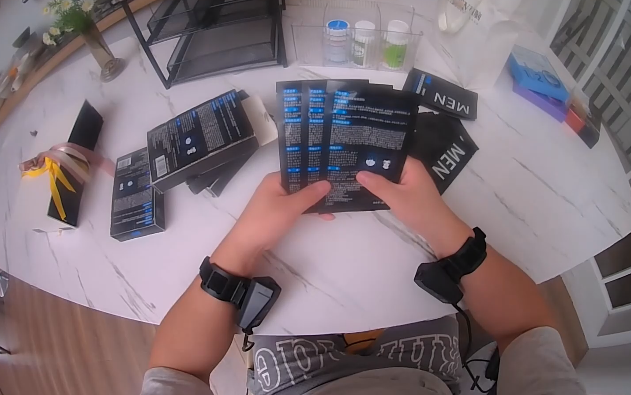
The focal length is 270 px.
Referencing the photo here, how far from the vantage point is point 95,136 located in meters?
0.500

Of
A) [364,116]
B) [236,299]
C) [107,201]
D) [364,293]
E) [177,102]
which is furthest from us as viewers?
[177,102]

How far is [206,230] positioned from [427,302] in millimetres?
349

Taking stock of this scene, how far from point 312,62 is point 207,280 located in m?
0.477

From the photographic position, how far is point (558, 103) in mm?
454

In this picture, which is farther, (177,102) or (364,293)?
(177,102)

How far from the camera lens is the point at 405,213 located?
0.996ft

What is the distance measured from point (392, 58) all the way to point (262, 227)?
1.408ft

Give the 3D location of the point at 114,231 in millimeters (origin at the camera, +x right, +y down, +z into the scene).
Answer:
(-359, 69, 387)

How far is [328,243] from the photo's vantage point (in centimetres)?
38.6

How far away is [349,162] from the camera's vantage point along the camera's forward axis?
30.8cm

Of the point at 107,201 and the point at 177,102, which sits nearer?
the point at 107,201

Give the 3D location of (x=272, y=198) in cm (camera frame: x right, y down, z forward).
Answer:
(-4.8, 0.1, 30.4)

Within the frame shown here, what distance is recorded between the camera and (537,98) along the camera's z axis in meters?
0.466

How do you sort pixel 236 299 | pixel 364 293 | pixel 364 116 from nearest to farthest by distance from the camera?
pixel 364 116, pixel 236 299, pixel 364 293

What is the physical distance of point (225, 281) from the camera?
29.7cm

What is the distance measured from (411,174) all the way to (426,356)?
42.8 cm

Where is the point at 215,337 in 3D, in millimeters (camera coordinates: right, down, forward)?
(-124, 176, 290)

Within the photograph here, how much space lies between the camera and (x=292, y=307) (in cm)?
35.4

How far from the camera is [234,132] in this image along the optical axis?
0.355m

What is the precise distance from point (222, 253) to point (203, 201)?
14.7 centimetres

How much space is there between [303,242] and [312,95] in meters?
0.210

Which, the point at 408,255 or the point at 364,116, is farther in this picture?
the point at 408,255
